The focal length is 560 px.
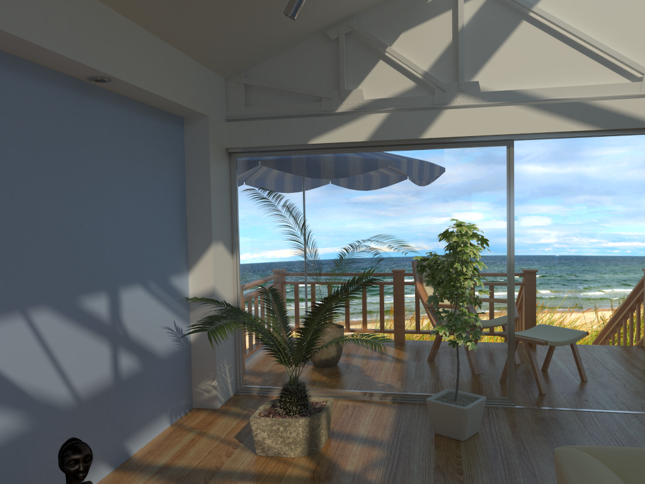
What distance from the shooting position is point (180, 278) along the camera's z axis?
410cm

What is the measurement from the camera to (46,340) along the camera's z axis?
2700 millimetres

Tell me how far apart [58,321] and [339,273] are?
2.19m

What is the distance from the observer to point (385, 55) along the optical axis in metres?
4.24

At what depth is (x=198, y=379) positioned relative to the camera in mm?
4256

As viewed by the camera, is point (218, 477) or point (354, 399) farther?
point (354, 399)

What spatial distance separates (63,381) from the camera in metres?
2.82

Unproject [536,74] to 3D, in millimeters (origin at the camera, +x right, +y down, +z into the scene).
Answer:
(1544, -1208, 4021)

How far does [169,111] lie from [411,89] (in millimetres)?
1784

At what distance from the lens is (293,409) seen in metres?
3.44

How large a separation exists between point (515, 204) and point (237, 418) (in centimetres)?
784

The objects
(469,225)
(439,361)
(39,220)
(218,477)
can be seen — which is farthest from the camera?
(439,361)

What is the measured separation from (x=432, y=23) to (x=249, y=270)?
93.3 inches

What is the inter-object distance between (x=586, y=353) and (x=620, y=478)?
14.0ft

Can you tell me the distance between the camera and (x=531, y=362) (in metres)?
4.48

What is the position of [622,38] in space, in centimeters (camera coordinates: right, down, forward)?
(209, -142, 389)

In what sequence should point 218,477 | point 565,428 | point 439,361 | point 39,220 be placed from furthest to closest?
point 439,361
point 565,428
point 218,477
point 39,220

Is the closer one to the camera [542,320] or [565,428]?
[565,428]

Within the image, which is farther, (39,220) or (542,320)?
(542,320)

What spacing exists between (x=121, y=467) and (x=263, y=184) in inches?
90.0

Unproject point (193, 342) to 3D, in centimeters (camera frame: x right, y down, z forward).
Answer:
(-99, 76, 425)

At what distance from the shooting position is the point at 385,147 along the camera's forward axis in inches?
168

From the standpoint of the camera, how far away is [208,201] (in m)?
4.16
